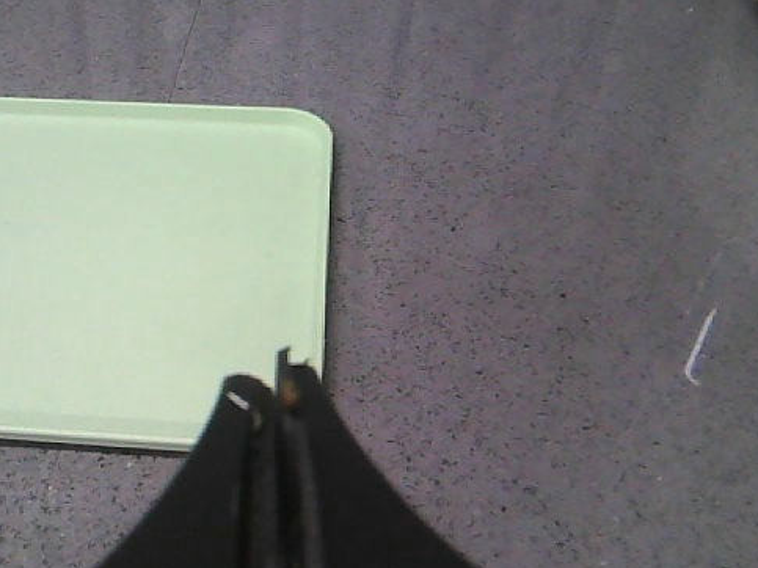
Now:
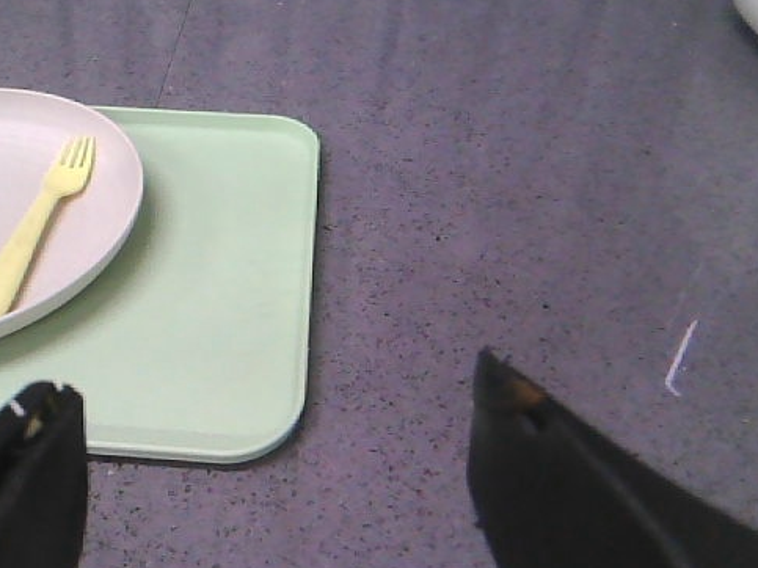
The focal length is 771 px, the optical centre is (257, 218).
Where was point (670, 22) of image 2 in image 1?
[686, 8]
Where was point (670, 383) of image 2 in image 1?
[690, 371]
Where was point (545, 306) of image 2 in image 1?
[562, 296]
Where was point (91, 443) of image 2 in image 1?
[108, 435]
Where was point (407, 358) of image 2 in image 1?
[423, 349]
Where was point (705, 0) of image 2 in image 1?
out of view
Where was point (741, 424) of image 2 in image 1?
out of view
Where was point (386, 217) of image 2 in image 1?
[401, 208]
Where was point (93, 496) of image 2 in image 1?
[112, 488]
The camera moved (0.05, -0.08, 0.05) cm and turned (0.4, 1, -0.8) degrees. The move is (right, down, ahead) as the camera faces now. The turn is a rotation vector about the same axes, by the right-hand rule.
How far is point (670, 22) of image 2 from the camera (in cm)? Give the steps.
In image 1: (686, 8)
Lens distortion: small
Corrected for the turn = (686, 8) rotated by (-0.4, -1, 0.8) degrees = (671, 22)
Disparity in x = 671 − 670 = 1 px, too small to triangulate
Depth ≈ 63.9 cm
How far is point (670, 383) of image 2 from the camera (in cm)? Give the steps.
In image 1: (690, 371)
Lens distortion: small
Corrected for the turn = (690, 371) rotated by (-0.4, -1, 0.8) degrees = (671, 381)
Disparity in y = 381 − 383 = -2 px, too small to triangulate
Depth ≈ 35.7 cm
